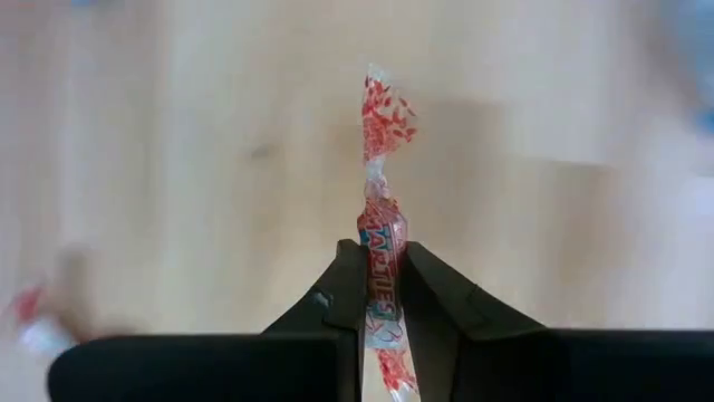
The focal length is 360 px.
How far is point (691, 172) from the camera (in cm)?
14.5
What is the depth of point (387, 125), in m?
0.098
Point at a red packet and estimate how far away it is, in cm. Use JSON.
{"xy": [387, 115], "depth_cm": 9.7}
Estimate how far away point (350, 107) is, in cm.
14.4
